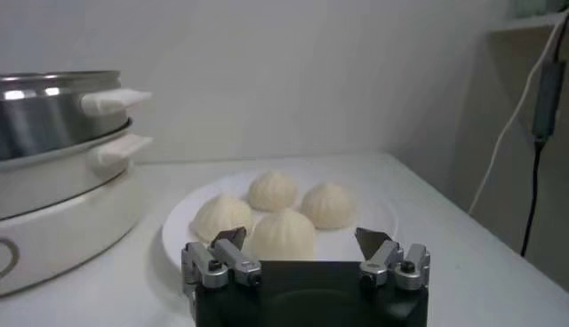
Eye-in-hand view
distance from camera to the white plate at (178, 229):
39.2 cm.
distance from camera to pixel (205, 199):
47.0 cm.
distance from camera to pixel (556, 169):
64.6 cm.
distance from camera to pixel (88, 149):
33.1 cm.
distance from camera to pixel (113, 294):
31.7 cm.
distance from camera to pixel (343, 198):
41.2 cm.
